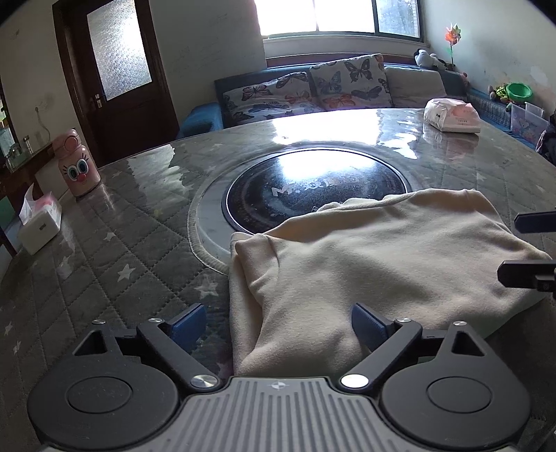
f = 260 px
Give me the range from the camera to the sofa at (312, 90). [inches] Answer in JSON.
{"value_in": 64.6}
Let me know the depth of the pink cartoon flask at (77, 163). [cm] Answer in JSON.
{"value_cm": 41.1}
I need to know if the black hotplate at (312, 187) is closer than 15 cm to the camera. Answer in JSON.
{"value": false}
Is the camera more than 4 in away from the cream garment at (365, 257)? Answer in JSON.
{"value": true}
